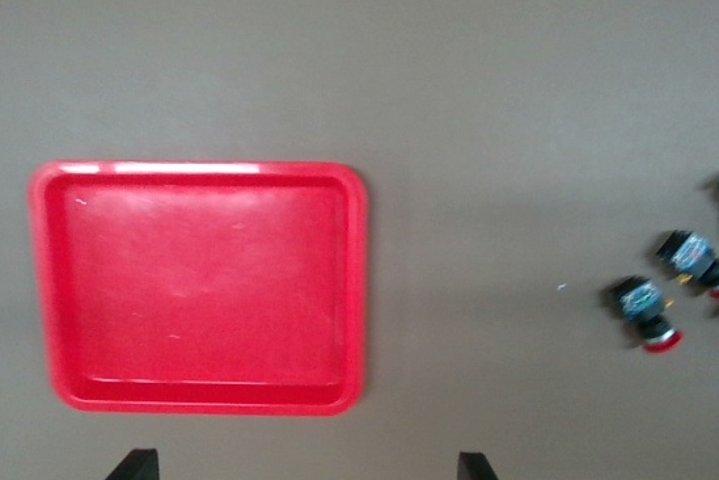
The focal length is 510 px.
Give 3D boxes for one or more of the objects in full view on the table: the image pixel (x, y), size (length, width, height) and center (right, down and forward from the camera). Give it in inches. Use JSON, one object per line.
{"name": "red plastic tray", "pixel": [165, 286], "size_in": [13.1, 10.4, 1.2], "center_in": [-6.5, 2.1, 20.7]}

